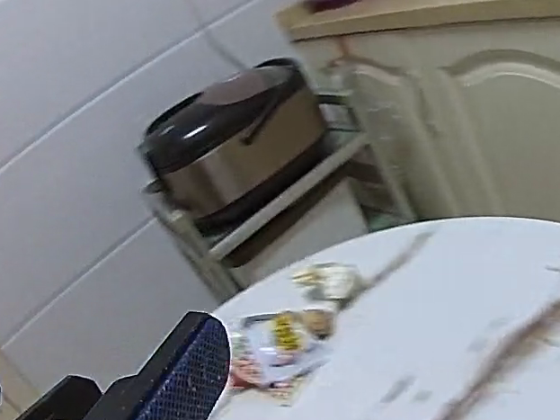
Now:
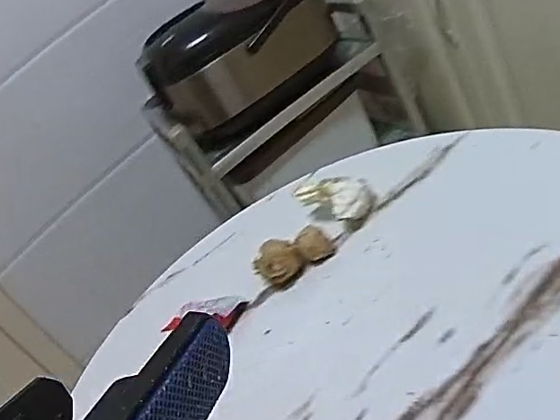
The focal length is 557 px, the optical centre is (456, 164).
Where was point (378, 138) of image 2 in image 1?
[368, 224]
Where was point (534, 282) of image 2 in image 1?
[497, 349]
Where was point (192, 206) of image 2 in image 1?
[191, 287]
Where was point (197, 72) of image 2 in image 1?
[195, 161]
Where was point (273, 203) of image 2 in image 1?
[269, 285]
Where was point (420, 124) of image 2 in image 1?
[407, 209]
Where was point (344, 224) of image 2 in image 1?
[334, 304]
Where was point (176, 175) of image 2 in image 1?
[176, 258]
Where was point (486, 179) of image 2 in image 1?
[458, 262]
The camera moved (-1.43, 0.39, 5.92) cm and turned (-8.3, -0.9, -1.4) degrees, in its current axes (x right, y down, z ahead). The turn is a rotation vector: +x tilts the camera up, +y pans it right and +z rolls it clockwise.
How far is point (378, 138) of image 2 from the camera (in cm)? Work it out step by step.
In image 1: (368, 224)
Lens distortion: small
Without the rotation = (368, 224) rotated by (8.3, 0.9, 1.4) degrees = (377, 141)
Shift in y = 141 - 138 = 3 px, too small to triangulate
Depth by eye: about 119.7 cm
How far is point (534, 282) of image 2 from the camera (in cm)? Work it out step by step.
In image 1: (497, 349)
Lens distortion: too large to triangulate
Depth by eye: about 32.1 cm
